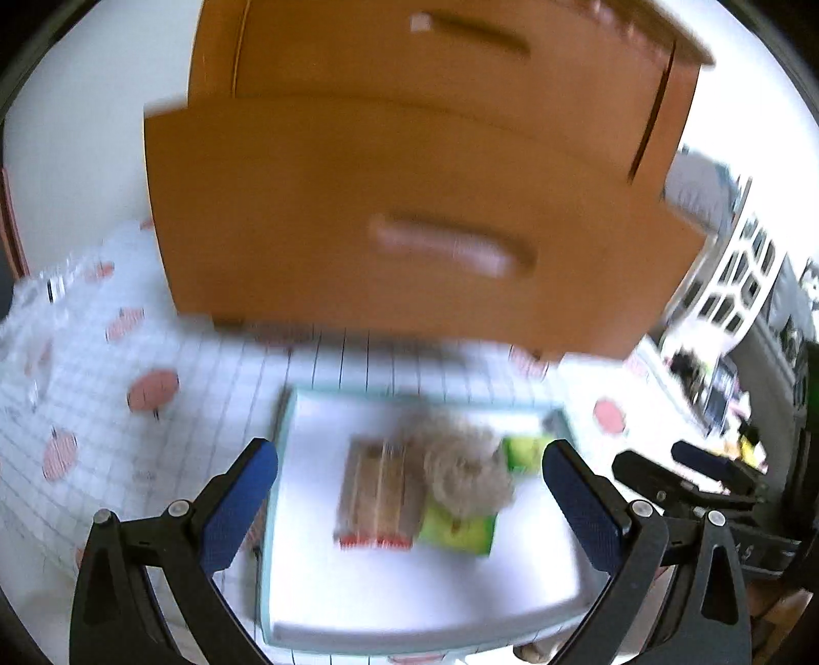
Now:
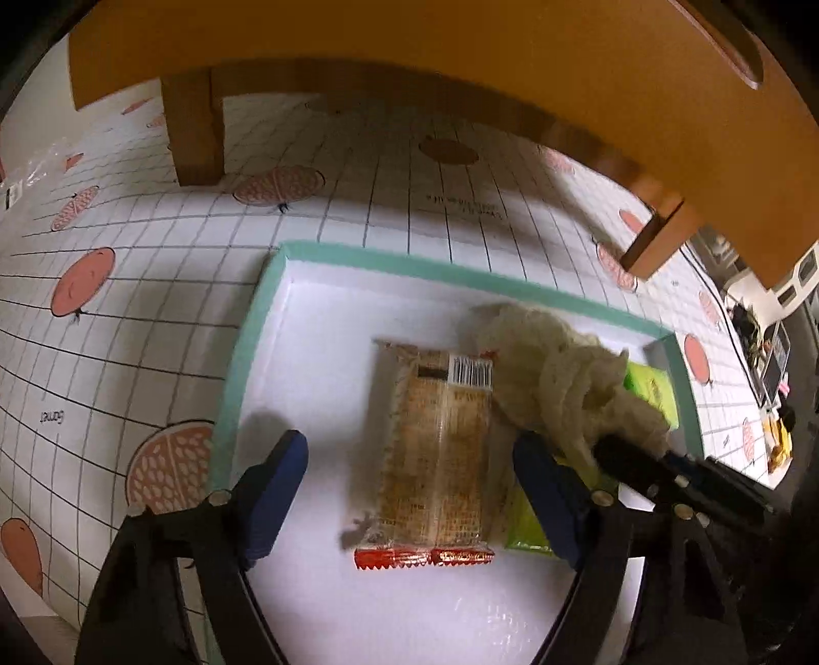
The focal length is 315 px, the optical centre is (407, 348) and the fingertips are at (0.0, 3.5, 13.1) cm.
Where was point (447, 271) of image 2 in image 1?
[388, 397]
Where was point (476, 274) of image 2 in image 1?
[409, 397]
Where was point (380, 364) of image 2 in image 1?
[351, 449]
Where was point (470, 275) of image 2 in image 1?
[405, 399]
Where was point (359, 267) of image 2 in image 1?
[339, 396]
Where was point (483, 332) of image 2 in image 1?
[408, 431]
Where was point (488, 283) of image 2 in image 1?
[414, 402]
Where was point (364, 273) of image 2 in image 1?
[342, 399]
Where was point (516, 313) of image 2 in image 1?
[431, 418]
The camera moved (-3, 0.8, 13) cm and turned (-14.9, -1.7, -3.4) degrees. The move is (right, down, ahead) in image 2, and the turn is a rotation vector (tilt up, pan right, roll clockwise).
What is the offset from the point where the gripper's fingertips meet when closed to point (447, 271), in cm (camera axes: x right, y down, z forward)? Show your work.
Same point in image 1: (388, 397)
Lens distortion: small
Without the rotation = (388, 397) rotated by (14.9, 1.7, 3.4) degrees = (397, 314)
Disparity in x = 397 − 447 = -50 px
Pixels from centre = 397 − 407 = -10 px
Depth = (focal length × move right − pixels from centre × move ahead) / disparity = (315 × (-3) − (-10) × 13) / (-50) = (-945 − (-130)) / (-50) = -815 / (-50) = 16.3 cm
Right of the camera = (x − centre x) × depth / focal length = (447 − 407) × 16.3 / 315 = 2.1 cm
Down from the camera = (y − centre y) × depth / focal length = (271 − 348) × 16.3 / 315 = -4.0 cm
Offset = (right, down, depth) − fingertips = (2.1, -4.0, 16.3) − (0.0, 3.5, 13.1) = (2.1, -7.5, 3.2) cm
Would the fingertips close on that exact spot? no
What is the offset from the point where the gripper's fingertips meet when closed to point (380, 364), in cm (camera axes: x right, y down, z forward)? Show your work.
Same point in image 1: (351, 449)
Lens distortion: too large to triangulate
Depth by eye ≈ 14.3 cm
Right of the camera = (x − centre x) × depth / focal length = (380 − 407) × 14.3 / 315 = -1.2 cm
Down from the camera = (y − centre y) × depth / focal length = (364 − 348) × 14.3 / 315 = 0.7 cm
Offset = (right, down, depth) − fingertips = (-1.2, 0.7, 14.3) − (0.0, 3.5, 13.1) = (-1.2, -2.8, 1.2) cm
Would the fingertips close on that exact spot? no
